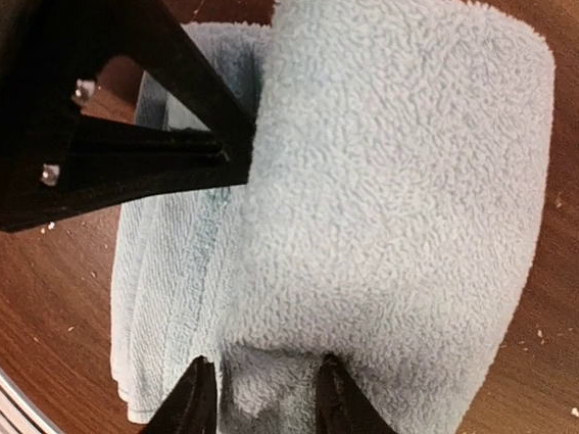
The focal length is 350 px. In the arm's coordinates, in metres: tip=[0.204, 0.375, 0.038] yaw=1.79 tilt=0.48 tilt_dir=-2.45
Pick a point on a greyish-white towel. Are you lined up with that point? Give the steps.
Greyish-white towel: at (376, 244)
Where the gripper would land: (266, 371)
Error right in the image ≈ 0.030 m
Error up in the image ≈ 0.039 m
Image right, in the arm's axes = (cos(yaw), sin(yaw)) = (cos(1.79), sin(1.79)) = (-0.217, 0.976)
Image up, in the arm's axes = (-sin(yaw), cos(yaw)) = (-0.976, -0.217)
Move = error right × image right + error up × image up = 0.030 × (-0.217, 0.976) + 0.039 × (-0.976, -0.217) = (-0.045, 0.021) m
Goal = tip + move = (0.204, 0.375) + (-0.045, 0.021) = (0.159, 0.396) m
Length of the move = √((-0.045)² + 0.021²) = 0.050 m
Lined up (within 0.02 m)? 0.050 ≥ 0.02, so no
